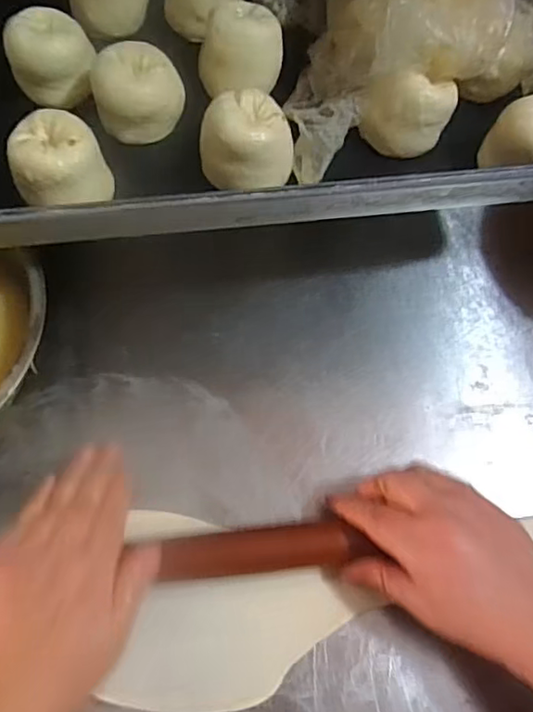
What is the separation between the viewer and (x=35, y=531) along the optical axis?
0.358 metres

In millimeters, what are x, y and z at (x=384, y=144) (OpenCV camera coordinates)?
(82, -148, 414)

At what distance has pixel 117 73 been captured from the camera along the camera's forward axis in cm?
37.9

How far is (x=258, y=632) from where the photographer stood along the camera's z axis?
0.376m

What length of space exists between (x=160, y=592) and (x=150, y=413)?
0.125m

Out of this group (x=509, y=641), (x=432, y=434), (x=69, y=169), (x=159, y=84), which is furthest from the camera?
(x=432, y=434)

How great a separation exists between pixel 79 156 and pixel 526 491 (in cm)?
37.8

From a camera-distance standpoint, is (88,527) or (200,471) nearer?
(88,527)

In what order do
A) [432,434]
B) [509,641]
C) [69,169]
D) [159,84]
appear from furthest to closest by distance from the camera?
[432,434], [159,84], [69,169], [509,641]

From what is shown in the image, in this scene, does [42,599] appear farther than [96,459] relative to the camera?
No

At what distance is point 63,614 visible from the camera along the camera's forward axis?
0.330 meters

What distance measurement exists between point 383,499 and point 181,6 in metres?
0.389

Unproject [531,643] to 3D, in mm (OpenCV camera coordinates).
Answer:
(138, 150, 312)

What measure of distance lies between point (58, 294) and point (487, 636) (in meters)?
0.421

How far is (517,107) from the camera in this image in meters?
0.388

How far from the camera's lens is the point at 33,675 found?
311 millimetres

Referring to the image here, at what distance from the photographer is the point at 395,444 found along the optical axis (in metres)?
0.440

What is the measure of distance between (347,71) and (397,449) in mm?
270

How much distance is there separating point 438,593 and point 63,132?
0.342 metres

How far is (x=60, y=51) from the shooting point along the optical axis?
0.402 m

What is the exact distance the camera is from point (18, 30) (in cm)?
39.1

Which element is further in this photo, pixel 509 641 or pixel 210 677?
pixel 210 677

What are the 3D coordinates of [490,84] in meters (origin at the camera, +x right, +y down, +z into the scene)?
(0.167, -0.203, 0.442)
